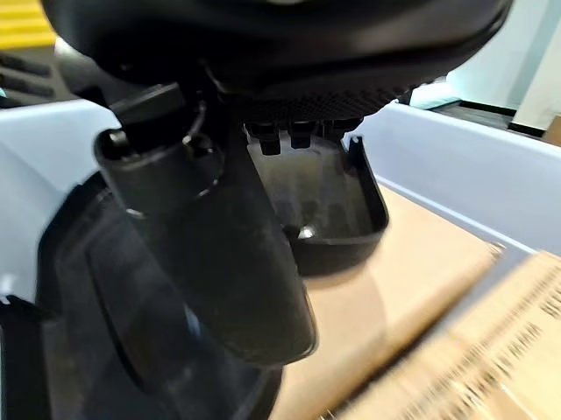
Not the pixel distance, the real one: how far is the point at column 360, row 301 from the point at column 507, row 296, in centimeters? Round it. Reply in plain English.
The straight-line distance between the point at column 360, row 301 and the point at column 507, row 296 is 9 centimeters.
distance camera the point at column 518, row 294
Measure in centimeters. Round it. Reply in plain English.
The point at column 518, row 294 sits 17 centimeters from the camera.
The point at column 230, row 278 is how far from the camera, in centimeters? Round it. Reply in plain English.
The point at column 230, row 278 is at a depth of 7 centimeters.
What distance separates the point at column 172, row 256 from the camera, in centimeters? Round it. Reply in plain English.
The distance from the camera to the point at column 172, row 256 is 6 centimeters.
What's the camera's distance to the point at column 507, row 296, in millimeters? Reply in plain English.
The point at column 507, row 296 has a depth from the camera of 166 millimeters.
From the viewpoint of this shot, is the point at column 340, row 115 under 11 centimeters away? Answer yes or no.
yes
